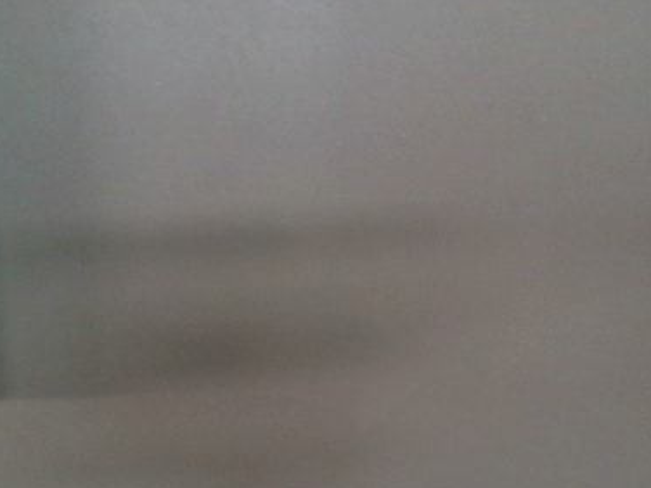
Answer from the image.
Question: Estimate the distance between the camera and the surface at (518, 428).
Answer: 630 mm

Question: What's the z-distance of the surface at (70, 291) from the camera?
Answer: 553 mm

Question: How far off is the surface at (518, 428) from the surface at (163, 457)?
Answer: 331 mm

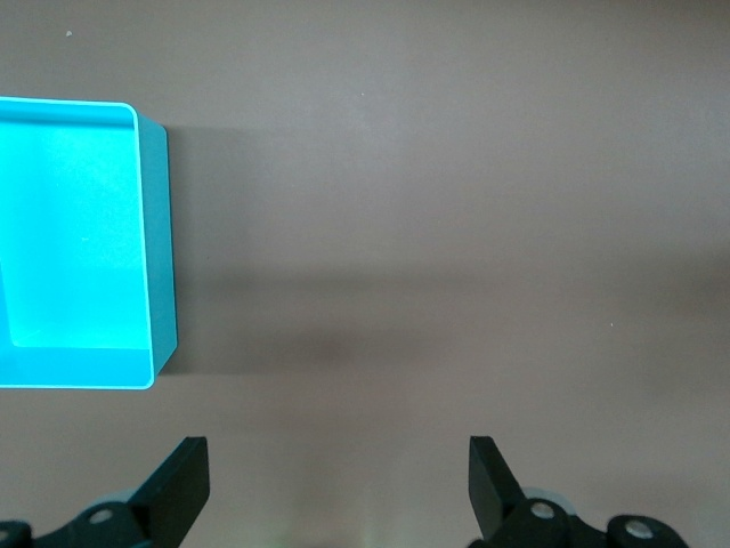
Question: Estimate the distance between the camera and the surface at (699, 123).
Answer: 581 mm

Question: What's the z-distance of the surface at (556, 517) from the camera?
Answer: 101 mm

Question: How far off is the surface at (230, 228) from the surface at (699, 123)?
Answer: 637 mm

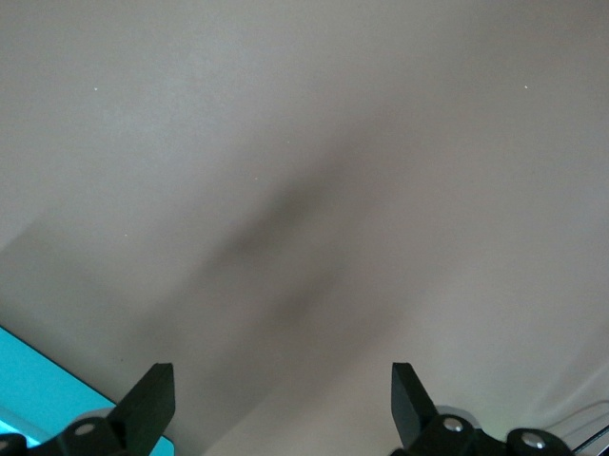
Question: Estimate the distance between the camera and the surface at (93, 232).
Answer: 381 mm

Question: What's the z-distance of the surface at (215, 129) from the camera?
Answer: 381 mm

Question: How far off is the surface at (93, 232) from the surface at (215, 129)?
Answer: 166 mm

